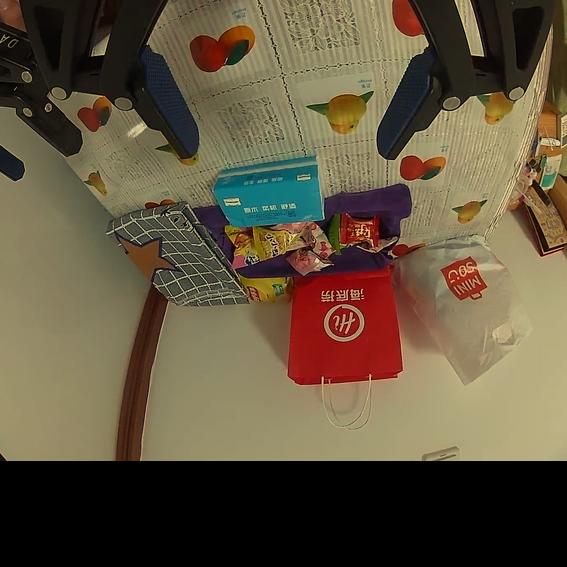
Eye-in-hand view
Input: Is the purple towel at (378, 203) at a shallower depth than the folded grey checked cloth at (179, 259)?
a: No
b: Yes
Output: b
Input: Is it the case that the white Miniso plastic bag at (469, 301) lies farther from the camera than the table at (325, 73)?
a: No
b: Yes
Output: b
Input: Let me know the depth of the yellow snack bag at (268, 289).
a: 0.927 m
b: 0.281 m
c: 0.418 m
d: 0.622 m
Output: d
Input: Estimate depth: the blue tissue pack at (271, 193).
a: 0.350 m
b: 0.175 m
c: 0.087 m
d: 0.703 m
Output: a
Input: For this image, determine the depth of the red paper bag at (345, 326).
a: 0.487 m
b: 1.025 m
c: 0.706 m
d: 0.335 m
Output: a
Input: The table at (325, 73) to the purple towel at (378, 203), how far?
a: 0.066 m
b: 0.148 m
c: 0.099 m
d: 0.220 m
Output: d
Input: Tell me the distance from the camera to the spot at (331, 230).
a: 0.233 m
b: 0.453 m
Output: b
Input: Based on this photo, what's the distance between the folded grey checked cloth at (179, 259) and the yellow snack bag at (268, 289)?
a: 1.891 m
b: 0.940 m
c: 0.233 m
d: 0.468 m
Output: c
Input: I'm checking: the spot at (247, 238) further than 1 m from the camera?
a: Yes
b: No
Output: b
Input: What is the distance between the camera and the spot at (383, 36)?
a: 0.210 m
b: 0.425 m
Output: a
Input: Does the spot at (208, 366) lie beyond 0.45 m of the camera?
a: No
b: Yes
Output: b
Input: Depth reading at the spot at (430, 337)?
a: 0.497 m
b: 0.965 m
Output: a
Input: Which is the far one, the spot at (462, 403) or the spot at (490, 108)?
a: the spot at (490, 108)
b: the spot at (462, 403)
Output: b
